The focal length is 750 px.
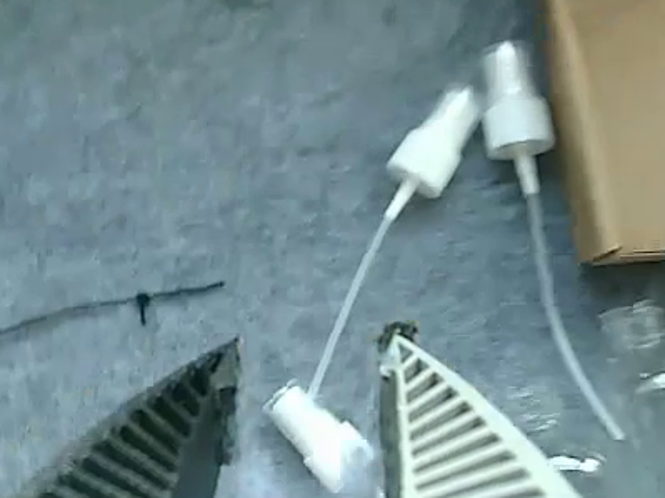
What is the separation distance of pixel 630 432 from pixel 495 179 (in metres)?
0.103

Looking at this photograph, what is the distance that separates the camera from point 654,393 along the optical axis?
28.1 cm

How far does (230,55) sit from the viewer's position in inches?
12.35

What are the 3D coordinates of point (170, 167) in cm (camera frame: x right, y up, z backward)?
(-6.7, 3.4, -30.9)

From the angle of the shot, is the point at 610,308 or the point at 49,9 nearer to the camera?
the point at 610,308

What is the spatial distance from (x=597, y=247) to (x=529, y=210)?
4.0 centimetres

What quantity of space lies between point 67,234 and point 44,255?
0.014 metres

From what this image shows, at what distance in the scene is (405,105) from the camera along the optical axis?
0.996ft

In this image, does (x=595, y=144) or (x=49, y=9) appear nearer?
(x=595, y=144)

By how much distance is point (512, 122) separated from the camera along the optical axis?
279mm

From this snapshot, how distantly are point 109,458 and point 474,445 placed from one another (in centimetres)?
4.8

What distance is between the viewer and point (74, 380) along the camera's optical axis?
0.988ft

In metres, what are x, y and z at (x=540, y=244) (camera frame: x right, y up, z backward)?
(0.077, 0.002, -0.291)

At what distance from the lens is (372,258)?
29.6 centimetres

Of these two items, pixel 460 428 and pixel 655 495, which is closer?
pixel 460 428

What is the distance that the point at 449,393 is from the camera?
109 mm

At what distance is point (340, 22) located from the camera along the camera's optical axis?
311mm

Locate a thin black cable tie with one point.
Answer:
[144,300]
